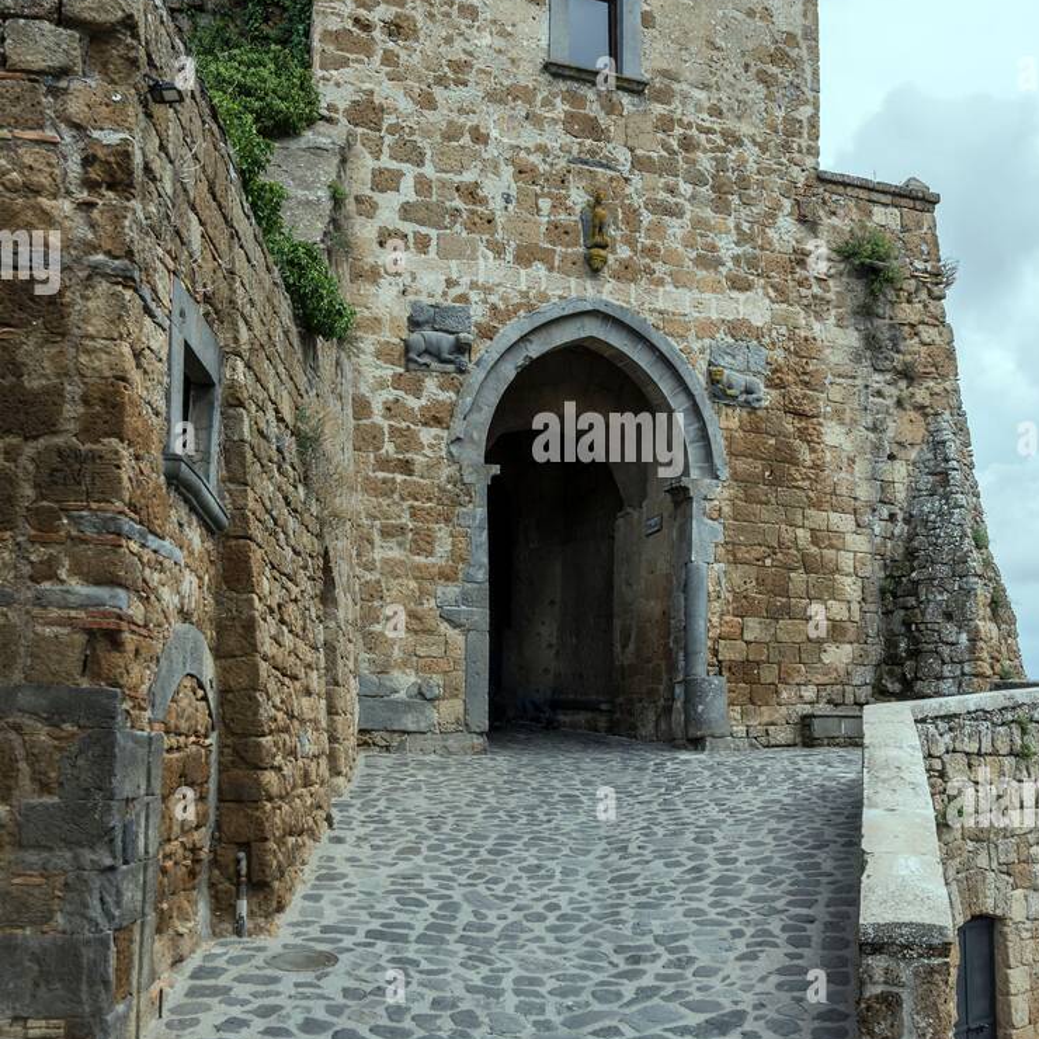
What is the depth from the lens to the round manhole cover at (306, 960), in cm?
602.0
